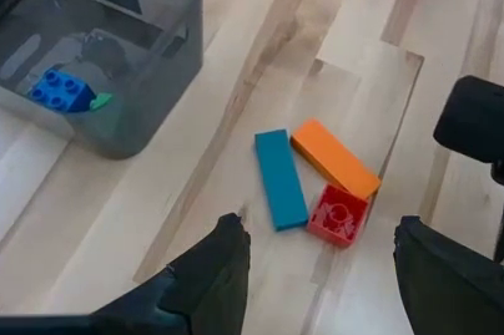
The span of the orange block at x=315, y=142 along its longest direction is 2.8 in.
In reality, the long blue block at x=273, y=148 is 0.9 in wide.
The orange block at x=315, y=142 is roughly 1.0 in across.
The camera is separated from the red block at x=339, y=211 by 10.9 in.
